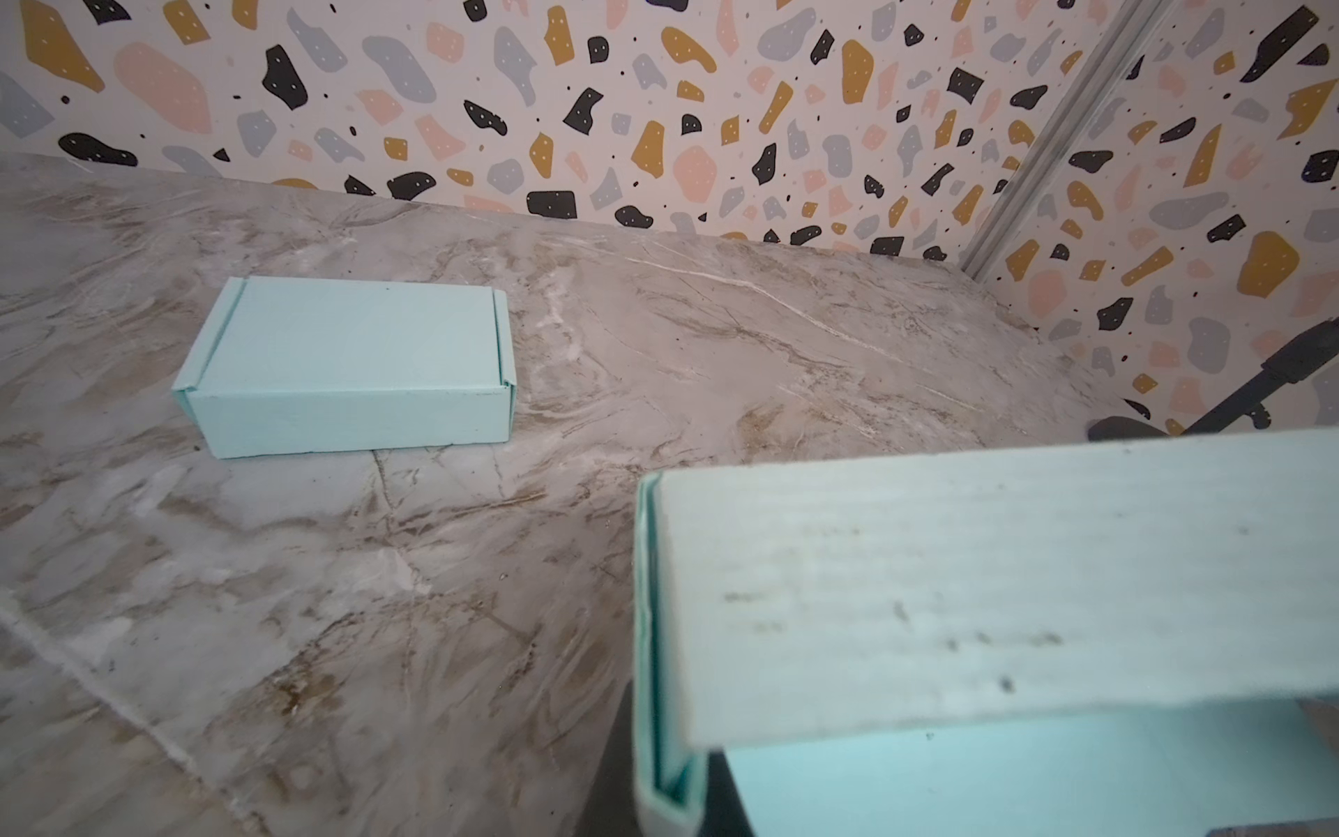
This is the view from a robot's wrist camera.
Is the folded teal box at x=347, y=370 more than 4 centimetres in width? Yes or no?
Yes.

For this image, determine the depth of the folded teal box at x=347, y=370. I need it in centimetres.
About 25.5 centimetres.

